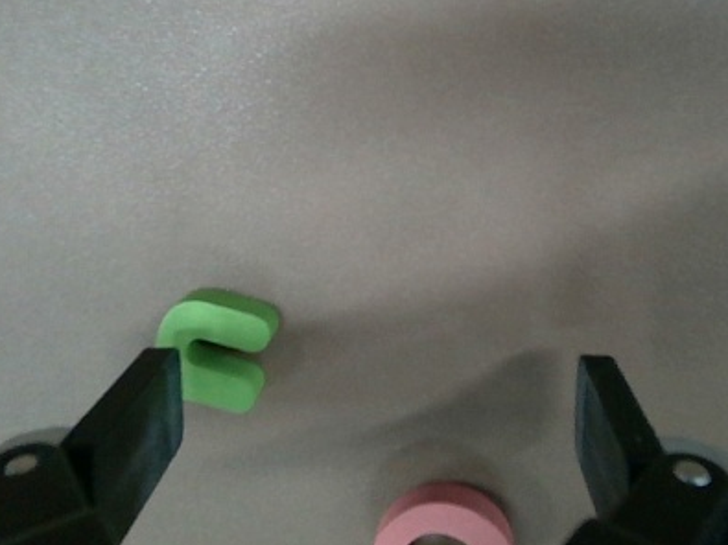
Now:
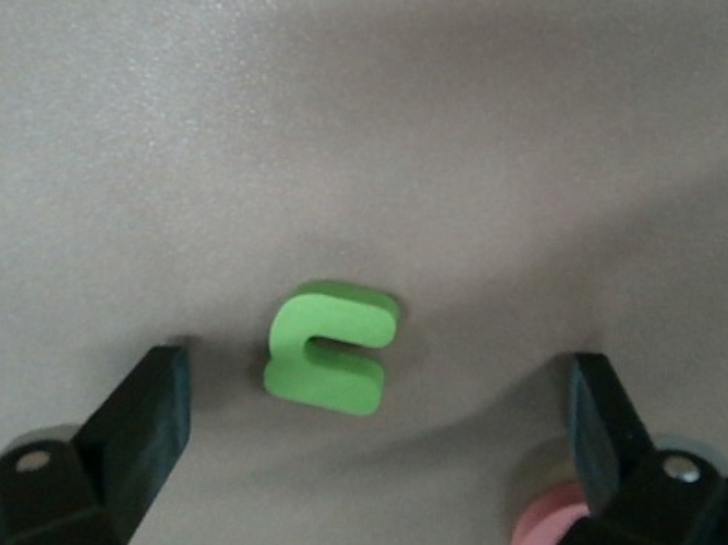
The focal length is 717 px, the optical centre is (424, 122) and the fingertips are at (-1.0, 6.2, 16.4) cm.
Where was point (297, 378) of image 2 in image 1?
[181, 377]
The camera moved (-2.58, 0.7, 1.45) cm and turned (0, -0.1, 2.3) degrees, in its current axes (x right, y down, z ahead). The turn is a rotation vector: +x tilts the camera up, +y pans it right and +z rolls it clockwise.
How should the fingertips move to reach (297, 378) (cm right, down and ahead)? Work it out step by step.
Match in image 1: (181, 377)
Lens distortion: small
Without the rotation = (181, 377) rotated by (0, 0.1, -2.3) degrees = (193, 386)
Parallax in x = 193 − 297 = -104 px
Pixels from centre = 193 − 424 = -231 px
Depth = (focal length × move right − pixels from centre × move ahead) ÷ parallax = (717 × (-2.58) − (-231) × 1.45) ÷ (-104) = (-1849.86 − (-334.95)) ÷ (-104) = -1514.91 ÷ (-104) = 14.6 cm
Right of the camera = (x − centre x) × depth ÷ focal length = (297 − 424) × 14.6 ÷ 717 = -2.6 cm
Down from the camera = (y − centre y) × depth ÷ focal length = (378 − 122) × 14.6 ÷ 717 = 5.2 cm
Offset = (right, down, depth) − fingertips = (-2.6, 5.2, 14.6) − (-1.0, 6.2, 16.4) = (-1.6, -1.0, -1.8) cm
Is that point where the fingertips would close? maybe
